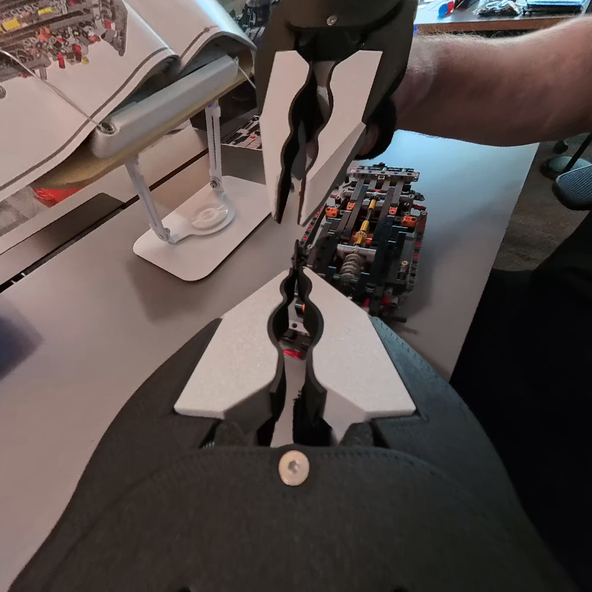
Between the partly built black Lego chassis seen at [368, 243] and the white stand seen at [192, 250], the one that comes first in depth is the partly built black Lego chassis.
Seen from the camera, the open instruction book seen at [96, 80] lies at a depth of two hundred two millimetres.
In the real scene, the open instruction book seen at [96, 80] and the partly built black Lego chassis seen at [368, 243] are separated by two hundred seventy-seven millimetres, point to point.
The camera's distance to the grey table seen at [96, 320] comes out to three hundred twenty-three millimetres.
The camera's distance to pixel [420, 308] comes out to two hundred sixty-eight millimetres.
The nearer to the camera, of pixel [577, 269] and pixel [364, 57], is pixel [364, 57].
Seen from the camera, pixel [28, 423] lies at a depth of two hundred fifty-six millimetres.
